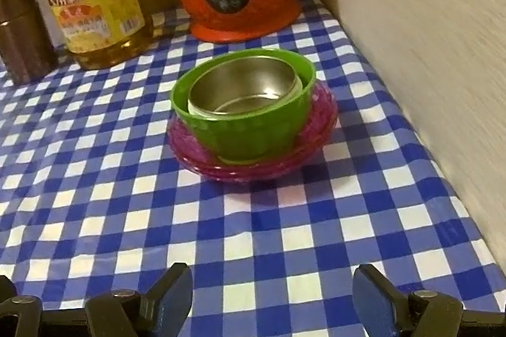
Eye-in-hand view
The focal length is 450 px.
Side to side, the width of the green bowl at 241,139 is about 12.5 centimetres.
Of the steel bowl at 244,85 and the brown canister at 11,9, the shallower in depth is the steel bowl.
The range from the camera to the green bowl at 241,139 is 42.2 centimetres.
